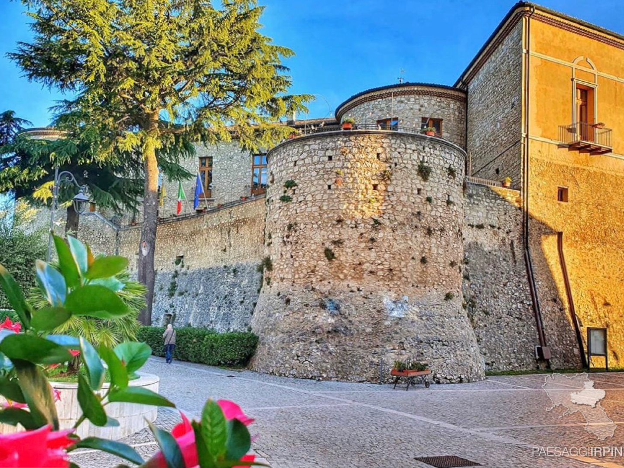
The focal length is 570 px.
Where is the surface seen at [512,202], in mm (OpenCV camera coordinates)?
(6758, -1074, 19456)

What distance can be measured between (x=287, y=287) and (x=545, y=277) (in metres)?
9.20

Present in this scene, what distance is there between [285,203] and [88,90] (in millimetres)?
8043

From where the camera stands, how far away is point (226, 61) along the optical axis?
18.5 metres

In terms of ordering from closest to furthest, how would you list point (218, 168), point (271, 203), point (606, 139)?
point (271, 203)
point (606, 139)
point (218, 168)

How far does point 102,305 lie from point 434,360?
1427cm

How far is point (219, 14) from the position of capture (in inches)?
737

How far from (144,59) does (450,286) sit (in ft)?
37.4

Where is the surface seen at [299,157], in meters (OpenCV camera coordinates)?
(-0.35, -2.15, 16.15)

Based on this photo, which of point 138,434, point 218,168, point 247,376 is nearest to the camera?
point 138,434

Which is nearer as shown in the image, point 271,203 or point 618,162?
point 271,203

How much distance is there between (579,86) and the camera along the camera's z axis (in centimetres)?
2141

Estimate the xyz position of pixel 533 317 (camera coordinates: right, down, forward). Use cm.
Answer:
(714, 269, 1858)

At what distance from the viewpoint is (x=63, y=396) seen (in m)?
6.32

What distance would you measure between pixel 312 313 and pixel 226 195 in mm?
17613

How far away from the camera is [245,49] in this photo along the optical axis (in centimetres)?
1896

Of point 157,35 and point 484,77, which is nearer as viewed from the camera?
point 157,35

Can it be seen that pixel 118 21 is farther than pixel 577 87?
No

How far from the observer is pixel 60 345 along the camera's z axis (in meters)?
0.84

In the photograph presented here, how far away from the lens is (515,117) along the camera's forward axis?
66.1ft

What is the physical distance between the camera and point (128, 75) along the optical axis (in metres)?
18.1

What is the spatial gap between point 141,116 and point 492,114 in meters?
12.8

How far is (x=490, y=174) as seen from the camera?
2183 centimetres
